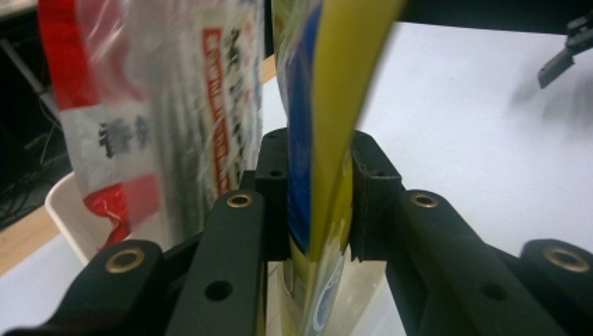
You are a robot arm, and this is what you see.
I need to know which of pixel 484,237 and pixel 498,67 is farther from the camera. Answer: pixel 498,67
Can you tell how far pixel 425,80 is from the camera? A rough figure will do. Answer: approx. 44 cm
What's the camera depth reading for pixel 578,237? A rough figure will do. Answer: approx. 24 cm
Using depth, how far is pixel 498,67 from pixel 425,80? A rough figure will do. Answer: approx. 11 cm
Estimate the distance between the camera and pixel 20,65. A rough figure will do. Answer: approx. 124 cm
How far do you reckon pixel 513,118 is from pixel 20,65? A rough figure will do. Answer: approx. 169 cm
